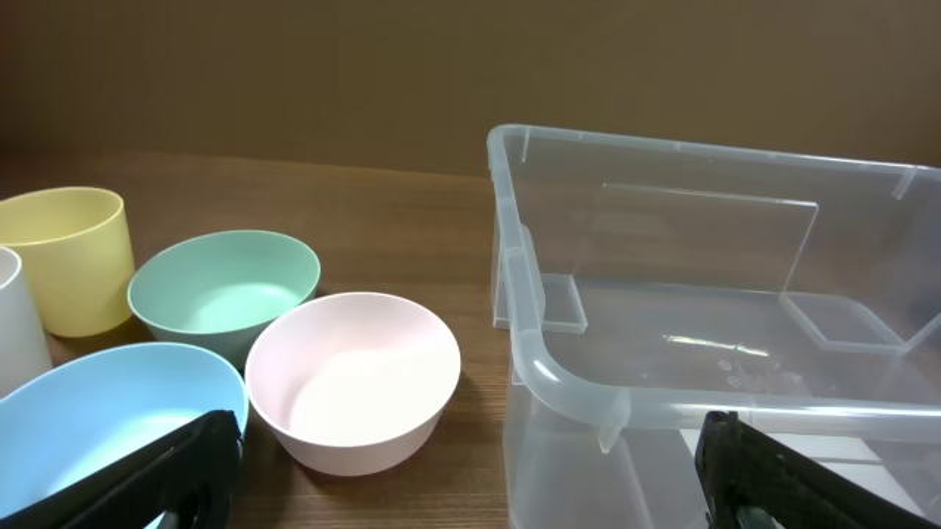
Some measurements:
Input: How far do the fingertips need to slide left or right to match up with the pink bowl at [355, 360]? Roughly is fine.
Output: 8 centimetres left
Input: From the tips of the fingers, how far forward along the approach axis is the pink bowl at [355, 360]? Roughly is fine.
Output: 19 centimetres
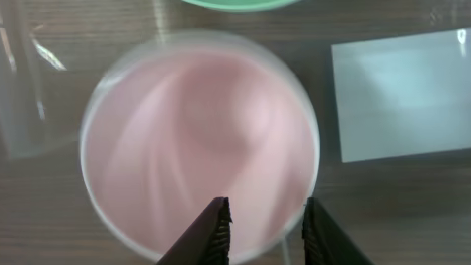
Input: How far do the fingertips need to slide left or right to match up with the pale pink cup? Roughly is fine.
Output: 4 centimetres left
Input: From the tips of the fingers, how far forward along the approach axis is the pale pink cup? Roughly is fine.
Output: 8 centimetres
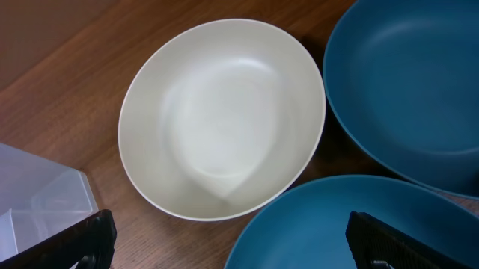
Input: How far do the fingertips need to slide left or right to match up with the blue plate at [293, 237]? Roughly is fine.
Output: 5 centimetres right
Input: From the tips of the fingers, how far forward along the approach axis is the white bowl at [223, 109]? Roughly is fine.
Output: 19 centimetres
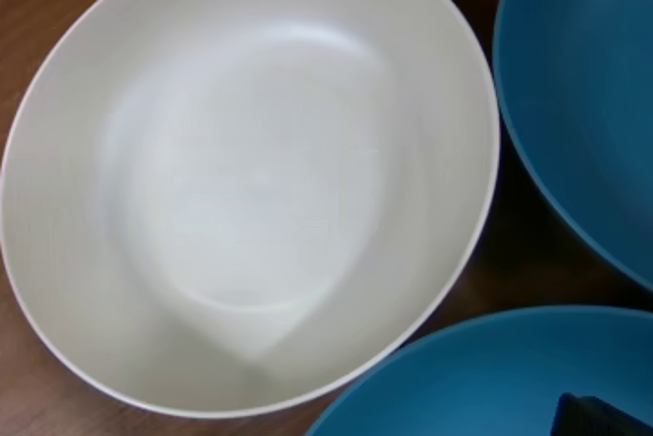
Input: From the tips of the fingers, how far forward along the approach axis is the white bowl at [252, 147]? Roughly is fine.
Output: 19 centimetres
